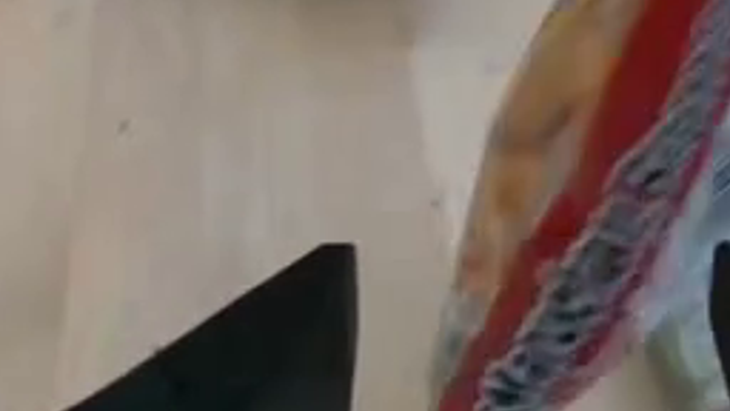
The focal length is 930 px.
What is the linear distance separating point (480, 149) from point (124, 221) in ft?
0.489

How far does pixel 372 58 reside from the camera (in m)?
0.430

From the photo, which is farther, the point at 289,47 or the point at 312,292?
the point at 289,47

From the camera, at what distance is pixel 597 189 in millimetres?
132

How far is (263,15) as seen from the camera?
0.444 m

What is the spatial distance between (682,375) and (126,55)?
273 mm

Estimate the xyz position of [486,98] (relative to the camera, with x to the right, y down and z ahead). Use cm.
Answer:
(5.6, -4.9, 41.8)

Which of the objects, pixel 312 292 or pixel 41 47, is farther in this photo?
pixel 41 47

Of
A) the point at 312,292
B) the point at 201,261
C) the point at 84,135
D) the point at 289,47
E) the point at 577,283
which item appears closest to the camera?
the point at 312,292

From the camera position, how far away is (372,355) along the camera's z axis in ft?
1.096

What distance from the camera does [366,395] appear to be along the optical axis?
12.79 inches

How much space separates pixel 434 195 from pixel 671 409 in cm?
12.3

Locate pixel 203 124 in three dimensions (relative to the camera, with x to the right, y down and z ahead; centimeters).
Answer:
(-6.8, -3.5, 39.9)

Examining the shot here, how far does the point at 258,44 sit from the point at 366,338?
0.162 m

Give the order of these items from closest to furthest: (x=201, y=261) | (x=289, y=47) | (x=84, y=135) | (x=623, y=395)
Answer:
(x=623, y=395)
(x=201, y=261)
(x=84, y=135)
(x=289, y=47)

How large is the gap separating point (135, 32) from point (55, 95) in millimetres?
50

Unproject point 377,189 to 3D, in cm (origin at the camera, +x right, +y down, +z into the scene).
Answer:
(0.6, -0.7, 38.1)

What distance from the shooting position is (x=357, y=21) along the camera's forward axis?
0.445m

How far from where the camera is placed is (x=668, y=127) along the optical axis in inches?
4.99

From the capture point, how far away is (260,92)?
41.1cm

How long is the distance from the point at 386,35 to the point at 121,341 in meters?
0.192

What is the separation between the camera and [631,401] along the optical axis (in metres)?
0.327

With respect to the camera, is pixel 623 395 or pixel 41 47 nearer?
pixel 623 395
